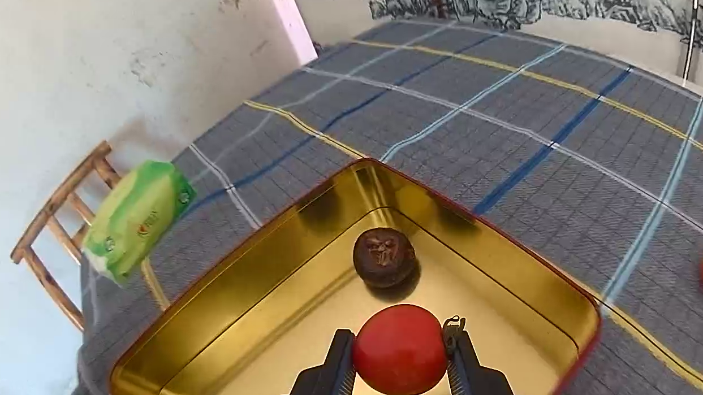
Edge to edge, the dark brown fruit near (384, 252) spans 1.4 inches.
Of the pair the gold tin tray and the green packet, the one farther out is the green packet.
The direct distance between the gold tin tray near (264, 313) and the dark brown fruit near (384, 252) works out to 3.8 inches.
